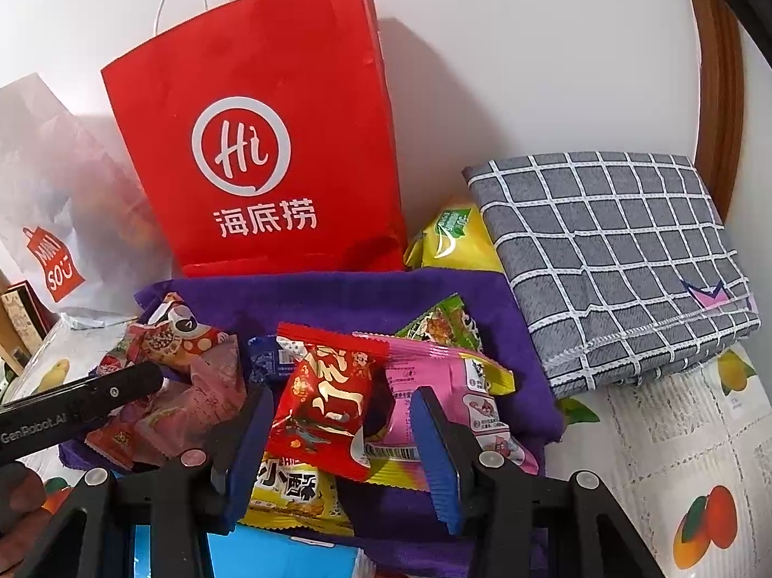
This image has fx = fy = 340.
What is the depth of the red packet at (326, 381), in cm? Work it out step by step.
Actual span ≈ 6.0 cm
Edges: (313, 465), (334, 332)
Apparent span = √((334 - 313)² + (465 - 332)²) = 135 px
Distance from the camera = focal length · actual span / apparent span = 340 · 6.0 / 135 = 15.1 cm
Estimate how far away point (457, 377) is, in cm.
14.6
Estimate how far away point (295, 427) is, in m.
0.137
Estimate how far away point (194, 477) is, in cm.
6.9
